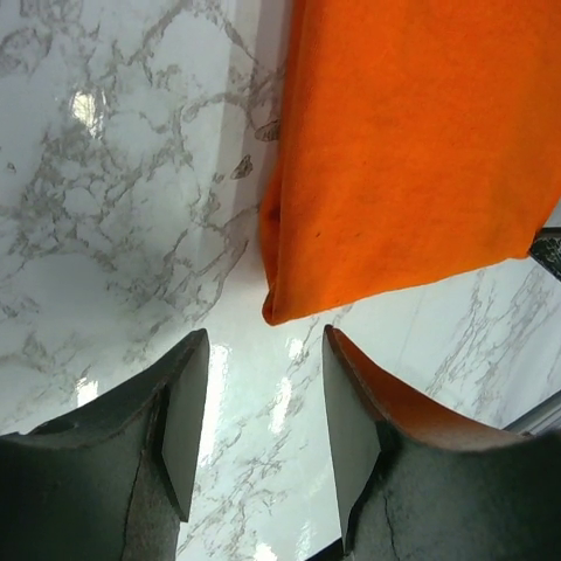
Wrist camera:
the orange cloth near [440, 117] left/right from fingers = Right: 2.5in.
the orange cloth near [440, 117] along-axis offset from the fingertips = 2.8in.
